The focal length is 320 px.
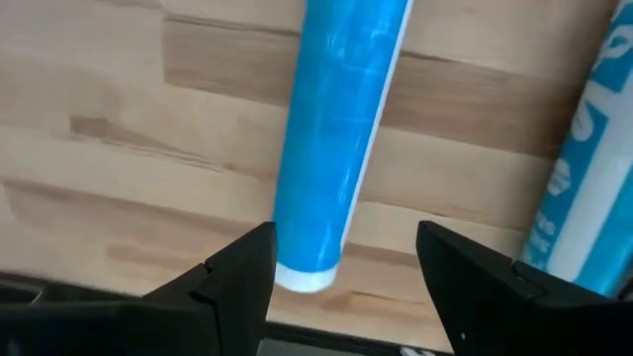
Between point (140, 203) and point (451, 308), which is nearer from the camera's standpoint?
point (451, 308)

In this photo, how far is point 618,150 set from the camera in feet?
0.47

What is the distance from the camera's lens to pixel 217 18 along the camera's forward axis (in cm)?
17.3

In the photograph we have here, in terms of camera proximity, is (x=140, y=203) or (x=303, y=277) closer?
(x=303, y=277)

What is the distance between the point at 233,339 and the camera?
0.219ft

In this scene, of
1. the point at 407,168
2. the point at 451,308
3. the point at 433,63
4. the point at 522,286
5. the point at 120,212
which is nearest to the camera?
the point at 522,286

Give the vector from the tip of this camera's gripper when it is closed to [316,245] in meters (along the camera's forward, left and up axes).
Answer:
(0.063, 0.012, -0.017)

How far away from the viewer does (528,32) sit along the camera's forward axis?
0.541ft

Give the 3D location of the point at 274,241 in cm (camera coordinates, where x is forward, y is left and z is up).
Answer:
(9.8, 1.4, -1.9)

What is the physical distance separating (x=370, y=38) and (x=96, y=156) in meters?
0.20

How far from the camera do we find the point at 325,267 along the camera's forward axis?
0.18 m

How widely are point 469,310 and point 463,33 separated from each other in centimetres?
14.7

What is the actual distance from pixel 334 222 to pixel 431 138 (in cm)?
8.0

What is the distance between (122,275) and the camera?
256 mm

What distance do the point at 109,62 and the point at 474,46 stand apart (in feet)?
0.68

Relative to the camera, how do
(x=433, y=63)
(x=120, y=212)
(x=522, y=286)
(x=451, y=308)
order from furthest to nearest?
(x=120, y=212)
(x=433, y=63)
(x=451, y=308)
(x=522, y=286)

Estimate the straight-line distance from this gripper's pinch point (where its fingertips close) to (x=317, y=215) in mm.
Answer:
57

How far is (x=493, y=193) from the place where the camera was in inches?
8.02

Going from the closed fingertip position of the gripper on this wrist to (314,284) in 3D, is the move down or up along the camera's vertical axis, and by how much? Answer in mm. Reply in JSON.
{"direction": "down", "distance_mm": 42}

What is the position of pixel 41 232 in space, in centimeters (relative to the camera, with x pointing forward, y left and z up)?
(24.4, 21.5, -4.1)

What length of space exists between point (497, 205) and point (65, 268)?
33.0cm

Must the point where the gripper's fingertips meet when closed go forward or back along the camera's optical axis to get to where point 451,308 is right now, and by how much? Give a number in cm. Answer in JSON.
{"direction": "back", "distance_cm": 2.4}

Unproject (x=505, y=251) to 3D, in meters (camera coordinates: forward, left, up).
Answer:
(0.220, -0.129, -0.050)

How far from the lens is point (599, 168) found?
0.500 feet

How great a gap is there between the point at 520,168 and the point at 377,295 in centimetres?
13.4

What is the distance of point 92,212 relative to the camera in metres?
0.23

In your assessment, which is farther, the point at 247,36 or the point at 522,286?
the point at 247,36
